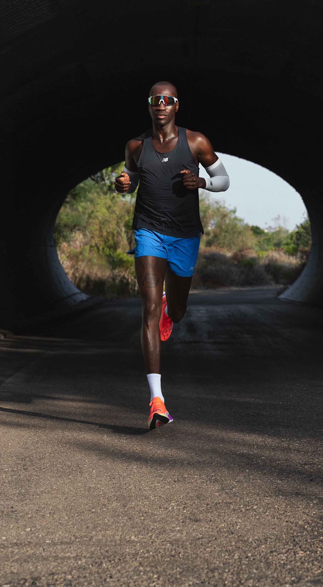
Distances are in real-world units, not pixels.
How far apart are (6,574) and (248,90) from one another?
20.4 metres

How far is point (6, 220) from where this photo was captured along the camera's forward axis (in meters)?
27.3

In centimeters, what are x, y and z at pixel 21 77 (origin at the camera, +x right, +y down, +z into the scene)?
(-210, -323, 2003)

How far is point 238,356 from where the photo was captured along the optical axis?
17.5 metres

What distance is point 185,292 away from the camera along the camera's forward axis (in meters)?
10.9

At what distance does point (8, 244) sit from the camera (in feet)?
92.5

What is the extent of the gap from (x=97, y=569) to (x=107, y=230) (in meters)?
71.0

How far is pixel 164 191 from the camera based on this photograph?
10227mm

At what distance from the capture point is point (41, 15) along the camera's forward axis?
16906 millimetres

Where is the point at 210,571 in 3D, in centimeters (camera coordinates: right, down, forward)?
(18, 101, 489)

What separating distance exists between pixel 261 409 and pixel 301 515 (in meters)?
4.81

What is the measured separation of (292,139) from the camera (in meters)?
28.3

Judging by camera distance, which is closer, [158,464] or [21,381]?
[158,464]

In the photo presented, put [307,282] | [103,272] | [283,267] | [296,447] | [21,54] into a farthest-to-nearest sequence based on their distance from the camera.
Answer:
1. [283,267]
2. [103,272]
3. [307,282]
4. [21,54]
5. [296,447]

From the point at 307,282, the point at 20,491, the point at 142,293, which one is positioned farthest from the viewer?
the point at 307,282

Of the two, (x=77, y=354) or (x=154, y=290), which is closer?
(x=154, y=290)

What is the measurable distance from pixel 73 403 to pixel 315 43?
9.26 m

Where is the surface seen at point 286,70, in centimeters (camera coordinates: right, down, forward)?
(203, -362, 2184)

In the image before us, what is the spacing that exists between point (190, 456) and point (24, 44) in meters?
11.1

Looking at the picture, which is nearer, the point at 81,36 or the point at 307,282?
the point at 81,36

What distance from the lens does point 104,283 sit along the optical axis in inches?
1973

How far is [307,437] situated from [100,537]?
11.4ft

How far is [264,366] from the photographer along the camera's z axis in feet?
51.6
